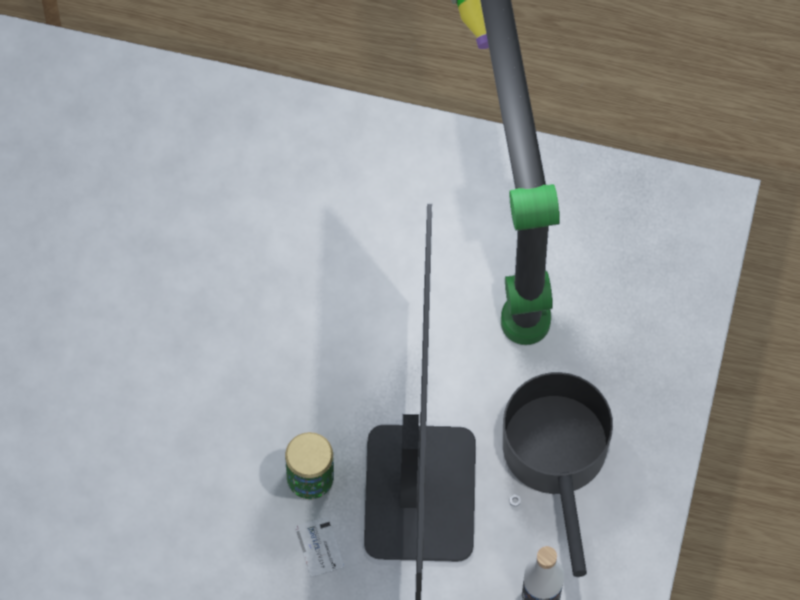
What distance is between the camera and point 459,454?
17.782ft

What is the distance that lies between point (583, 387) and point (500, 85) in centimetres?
50.9

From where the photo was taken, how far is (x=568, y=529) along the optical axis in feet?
17.29

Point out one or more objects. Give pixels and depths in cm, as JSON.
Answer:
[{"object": "monitor", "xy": [402, 478], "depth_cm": 525.9}, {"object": "pot", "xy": [558, 442], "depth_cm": 543.5}]

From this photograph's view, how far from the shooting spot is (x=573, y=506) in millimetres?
5290

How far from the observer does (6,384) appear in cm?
546.9

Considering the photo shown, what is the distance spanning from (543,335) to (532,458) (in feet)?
0.66

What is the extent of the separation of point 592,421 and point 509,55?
61.2cm

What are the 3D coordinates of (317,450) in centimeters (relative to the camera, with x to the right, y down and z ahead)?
(-12.6, 23.0, 531.4)

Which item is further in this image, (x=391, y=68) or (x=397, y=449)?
(x=391, y=68)

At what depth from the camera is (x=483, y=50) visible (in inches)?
260.78

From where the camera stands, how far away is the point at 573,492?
208.96 inches

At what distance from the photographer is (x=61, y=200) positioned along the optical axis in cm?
558.9

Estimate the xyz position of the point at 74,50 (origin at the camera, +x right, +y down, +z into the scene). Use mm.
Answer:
(-532, -408, 5691)

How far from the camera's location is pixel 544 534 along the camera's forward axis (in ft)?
17.66

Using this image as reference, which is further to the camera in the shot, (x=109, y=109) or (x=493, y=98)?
(x=493, y=98)

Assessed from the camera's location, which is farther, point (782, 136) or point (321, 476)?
point (782, 136)

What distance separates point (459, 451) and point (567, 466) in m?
0.17
